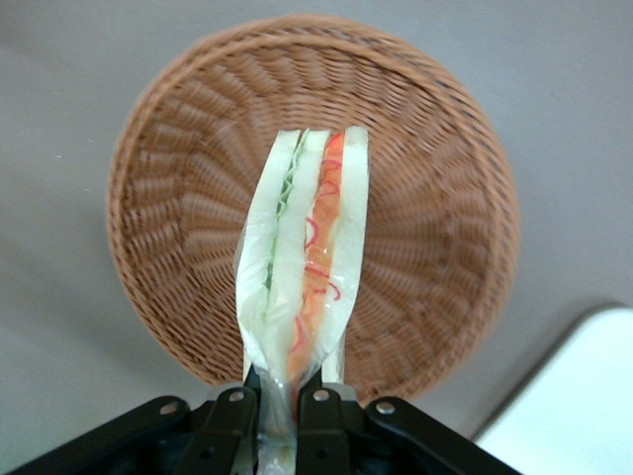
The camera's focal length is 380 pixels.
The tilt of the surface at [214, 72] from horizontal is 60°.
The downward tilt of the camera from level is 72°.
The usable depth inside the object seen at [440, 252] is 45 millimeters.
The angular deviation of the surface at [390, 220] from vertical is 88°.
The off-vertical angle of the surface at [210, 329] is 30°.
